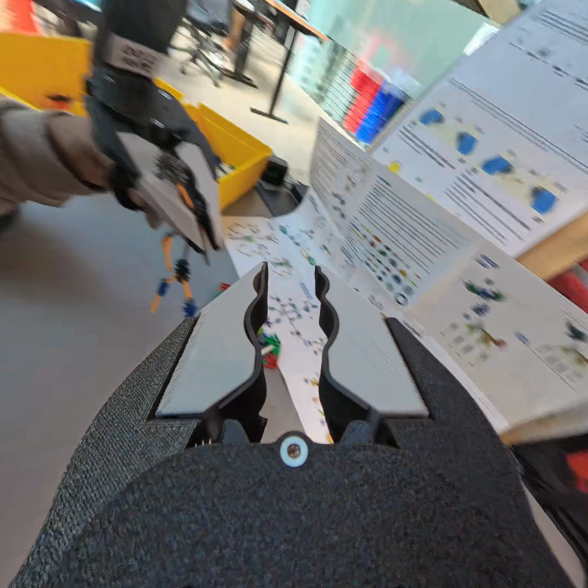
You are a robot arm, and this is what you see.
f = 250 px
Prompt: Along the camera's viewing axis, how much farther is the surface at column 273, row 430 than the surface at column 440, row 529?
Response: About 28.6 centimetres further away.

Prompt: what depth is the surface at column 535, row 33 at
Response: It's about 36.2 centimetres away.

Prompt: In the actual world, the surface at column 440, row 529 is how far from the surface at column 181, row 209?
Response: Somewhere around 21.6 centimetres.

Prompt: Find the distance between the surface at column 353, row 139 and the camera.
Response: 462.3 centimetres, roughly.

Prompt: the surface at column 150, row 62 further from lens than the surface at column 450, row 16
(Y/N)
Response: N

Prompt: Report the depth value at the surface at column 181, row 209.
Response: I'd estimate 19.2 centimetres.

